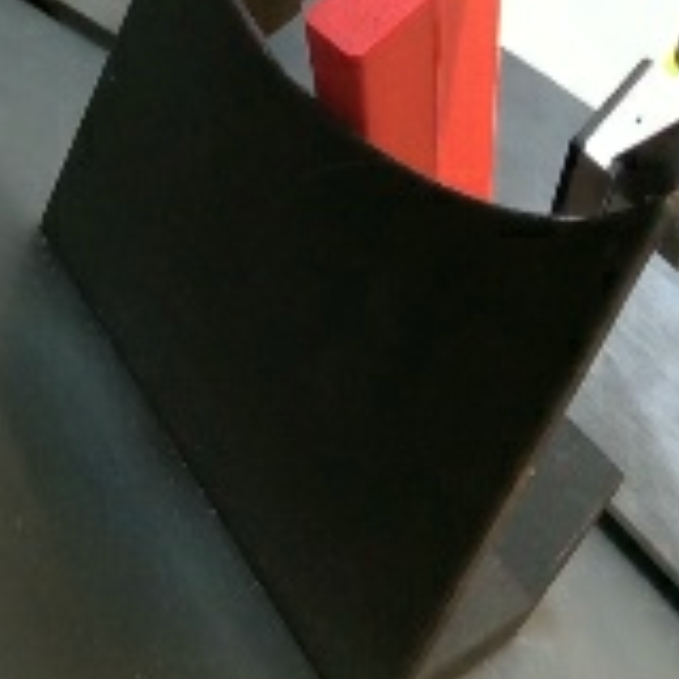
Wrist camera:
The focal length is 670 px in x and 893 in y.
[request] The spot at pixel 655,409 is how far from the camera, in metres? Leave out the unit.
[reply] 0.322
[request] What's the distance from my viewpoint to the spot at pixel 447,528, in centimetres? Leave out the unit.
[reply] 10.1
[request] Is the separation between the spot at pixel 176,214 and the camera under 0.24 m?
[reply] yes
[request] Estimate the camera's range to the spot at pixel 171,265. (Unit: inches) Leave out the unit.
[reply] 5.4
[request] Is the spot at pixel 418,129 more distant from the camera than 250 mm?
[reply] no
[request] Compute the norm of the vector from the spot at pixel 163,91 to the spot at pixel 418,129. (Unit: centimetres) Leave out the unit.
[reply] 5.6
